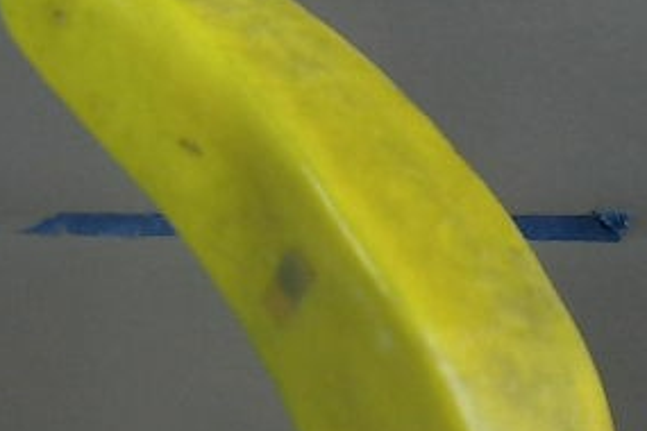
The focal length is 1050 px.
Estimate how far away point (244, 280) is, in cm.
13.1
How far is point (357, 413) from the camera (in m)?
0.12
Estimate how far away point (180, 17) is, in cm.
13.9
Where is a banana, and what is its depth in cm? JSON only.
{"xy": [421, 345], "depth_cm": 11.6}
